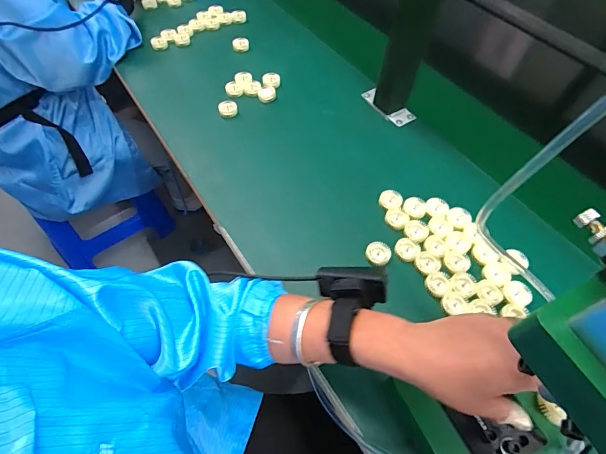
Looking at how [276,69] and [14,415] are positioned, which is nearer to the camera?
[14,415]

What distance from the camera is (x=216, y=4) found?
0.83 metres

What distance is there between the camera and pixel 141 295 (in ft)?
0.96

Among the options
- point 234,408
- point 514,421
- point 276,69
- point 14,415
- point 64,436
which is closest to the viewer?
point 14,415

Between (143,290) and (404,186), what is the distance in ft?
1.40

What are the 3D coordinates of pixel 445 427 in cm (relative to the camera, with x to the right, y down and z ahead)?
(13.6, 19.3, 37.1)

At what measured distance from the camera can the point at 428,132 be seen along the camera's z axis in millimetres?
650

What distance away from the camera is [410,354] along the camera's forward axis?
31.6cm

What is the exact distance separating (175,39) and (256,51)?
0.17 metres

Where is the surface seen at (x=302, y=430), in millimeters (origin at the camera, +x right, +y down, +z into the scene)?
(-2, 336, 625)

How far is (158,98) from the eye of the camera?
66.3 cm

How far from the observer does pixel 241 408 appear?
578 mm

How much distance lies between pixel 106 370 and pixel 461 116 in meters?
0.62

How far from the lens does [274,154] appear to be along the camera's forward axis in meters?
0.61

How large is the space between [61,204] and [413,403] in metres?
0.95

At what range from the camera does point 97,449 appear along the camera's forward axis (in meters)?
0.24

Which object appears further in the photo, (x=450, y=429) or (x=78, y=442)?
(x=450, y=429)

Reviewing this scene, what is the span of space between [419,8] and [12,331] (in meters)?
0.64

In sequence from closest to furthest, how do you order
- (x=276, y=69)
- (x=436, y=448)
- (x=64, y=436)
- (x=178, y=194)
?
(x=64, y=436), (x=436, y=448), (x=276, y=69), (x=178, y=194)

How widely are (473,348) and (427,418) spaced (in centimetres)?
11.1

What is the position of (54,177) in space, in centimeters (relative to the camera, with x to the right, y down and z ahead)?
(-61.8, -12.2, 89.7)

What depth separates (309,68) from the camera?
719 mm

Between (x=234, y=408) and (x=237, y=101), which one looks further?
(x=237, y=101)
